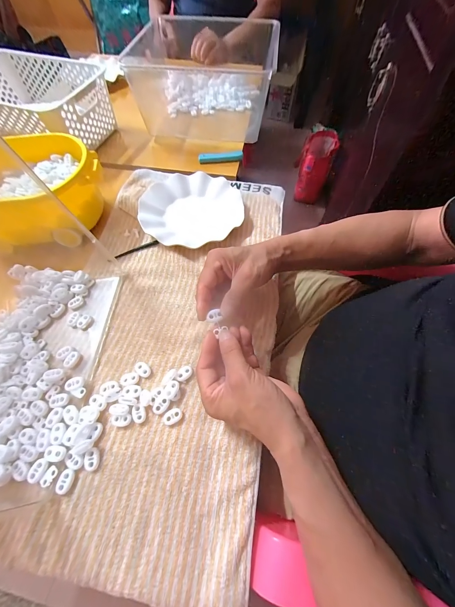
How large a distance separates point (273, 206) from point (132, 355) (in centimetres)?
36.9

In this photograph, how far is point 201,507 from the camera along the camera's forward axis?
0.832 feet

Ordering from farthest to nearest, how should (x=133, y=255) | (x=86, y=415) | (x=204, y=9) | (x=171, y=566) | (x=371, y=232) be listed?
1. (x=204, y=9)
2. (x=133, y=255)
3. (x=371, y=232)
4. (x=86, y=415)
5. (x=171, y=566)

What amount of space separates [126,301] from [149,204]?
0.636 ft

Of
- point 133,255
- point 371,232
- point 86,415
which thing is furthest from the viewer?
point 133,255

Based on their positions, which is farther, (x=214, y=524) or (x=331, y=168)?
(x=331, y=168)

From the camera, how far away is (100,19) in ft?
3.351

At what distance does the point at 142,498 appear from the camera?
256 millimetres

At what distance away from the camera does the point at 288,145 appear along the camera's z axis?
1.333 meters

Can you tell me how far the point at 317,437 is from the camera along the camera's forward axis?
23.5 centimetres

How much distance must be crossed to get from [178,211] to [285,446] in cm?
41.6

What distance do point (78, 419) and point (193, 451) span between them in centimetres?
13.8

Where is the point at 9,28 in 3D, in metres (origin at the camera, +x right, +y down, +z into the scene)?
(-1.353, -1.707, 1.508)

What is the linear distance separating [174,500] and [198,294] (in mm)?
222

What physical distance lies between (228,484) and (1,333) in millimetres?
345

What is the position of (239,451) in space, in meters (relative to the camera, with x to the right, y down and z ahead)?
(0.014, 0.168, 0.275)

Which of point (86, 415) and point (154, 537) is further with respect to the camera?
point (86, 415)

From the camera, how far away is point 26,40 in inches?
65.13

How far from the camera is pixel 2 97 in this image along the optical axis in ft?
1.937

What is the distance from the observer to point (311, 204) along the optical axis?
1.214m

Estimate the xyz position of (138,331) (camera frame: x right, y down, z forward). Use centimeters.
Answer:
(-12.7, 4.0, 34.7)

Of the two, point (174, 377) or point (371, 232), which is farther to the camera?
point (371, 232)

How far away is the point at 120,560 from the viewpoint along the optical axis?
235mm
